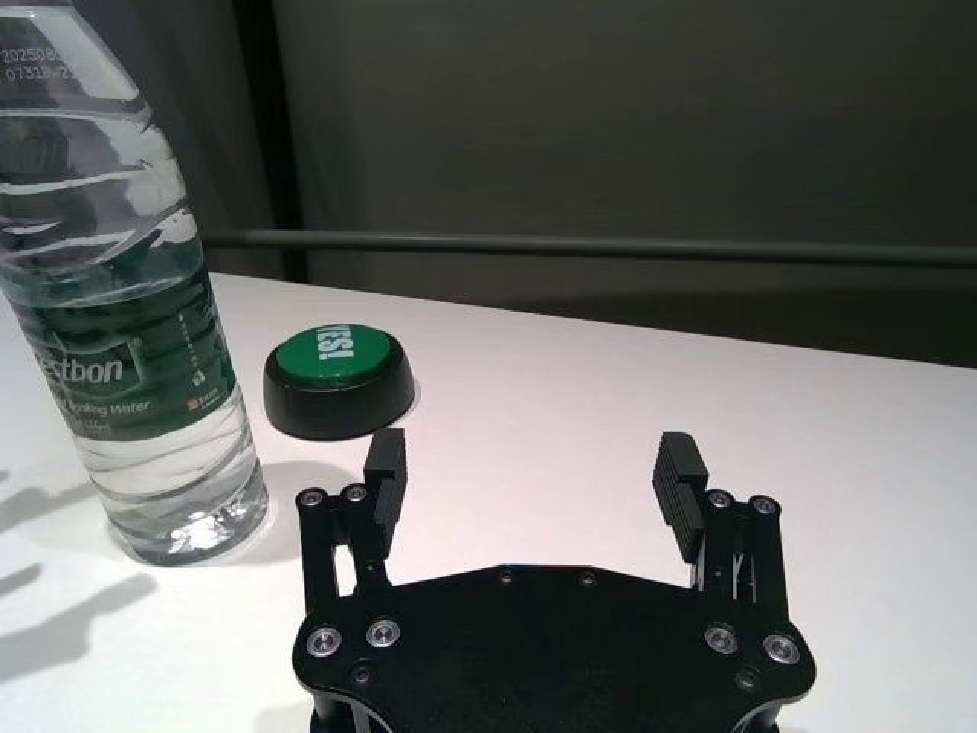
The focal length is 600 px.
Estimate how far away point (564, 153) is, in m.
0.866
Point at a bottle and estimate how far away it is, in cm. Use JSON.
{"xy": [103, 274], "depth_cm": 18.8}
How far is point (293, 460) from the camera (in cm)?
31.9
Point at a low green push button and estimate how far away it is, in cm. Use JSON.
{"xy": [338, 377], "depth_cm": 32.2}
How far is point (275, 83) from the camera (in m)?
0.900
